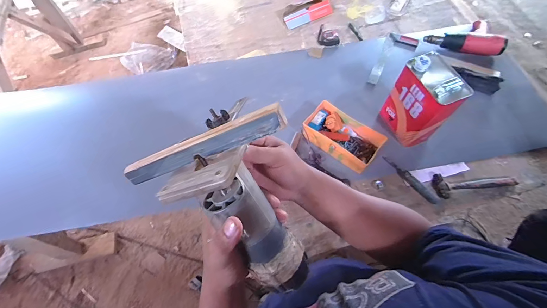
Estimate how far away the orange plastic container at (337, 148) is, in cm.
87.5
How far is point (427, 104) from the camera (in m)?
0.758
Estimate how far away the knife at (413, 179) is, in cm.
82.4
